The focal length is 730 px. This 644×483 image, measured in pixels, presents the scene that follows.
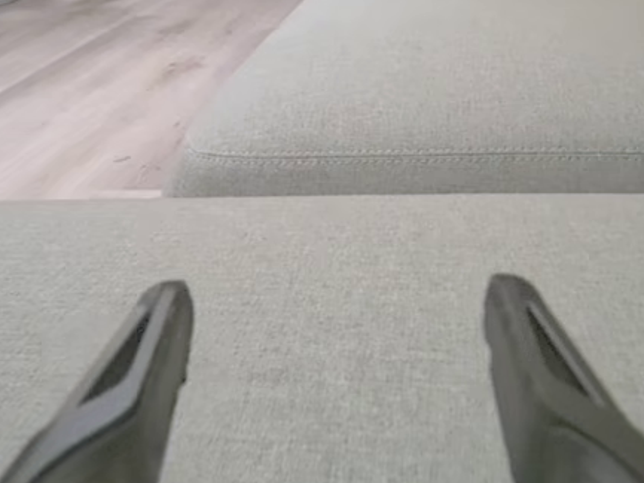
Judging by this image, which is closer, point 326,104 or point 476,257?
point 476,257

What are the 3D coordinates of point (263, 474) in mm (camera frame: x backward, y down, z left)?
(-222, 71, 18)

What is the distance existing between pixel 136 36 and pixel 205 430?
7.862ft

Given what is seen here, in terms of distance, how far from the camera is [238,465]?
8.89 inches

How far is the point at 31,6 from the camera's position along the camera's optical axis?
3.10m

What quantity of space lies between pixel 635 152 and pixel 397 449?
392 mm

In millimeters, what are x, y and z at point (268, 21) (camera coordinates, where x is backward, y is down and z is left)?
(-2477, -743, 181)

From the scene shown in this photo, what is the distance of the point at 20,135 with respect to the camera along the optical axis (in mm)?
1681

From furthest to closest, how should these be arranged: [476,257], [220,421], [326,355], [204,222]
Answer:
[204,222] > [476,257] > [326,355] > [220,421]

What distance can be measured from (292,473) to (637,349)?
132 mm

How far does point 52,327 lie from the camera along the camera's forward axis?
0.992ft

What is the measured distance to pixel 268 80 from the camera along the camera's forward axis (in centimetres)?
68.5

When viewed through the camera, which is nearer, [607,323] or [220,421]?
[220,421]

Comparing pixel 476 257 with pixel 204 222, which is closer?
pixel 476 257

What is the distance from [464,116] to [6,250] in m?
0.36

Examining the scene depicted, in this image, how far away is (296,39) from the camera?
79.5 centimetres

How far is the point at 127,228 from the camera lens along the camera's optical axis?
15.67 inches

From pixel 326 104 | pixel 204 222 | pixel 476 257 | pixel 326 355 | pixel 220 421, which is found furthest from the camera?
pixel 326 104

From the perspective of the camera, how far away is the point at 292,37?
815mm

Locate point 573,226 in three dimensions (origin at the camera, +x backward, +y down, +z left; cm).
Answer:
(-35.8, -0.7, -12.3)

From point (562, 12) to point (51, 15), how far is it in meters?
2.58

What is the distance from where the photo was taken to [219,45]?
2244mm

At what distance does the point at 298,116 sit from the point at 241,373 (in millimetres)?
384
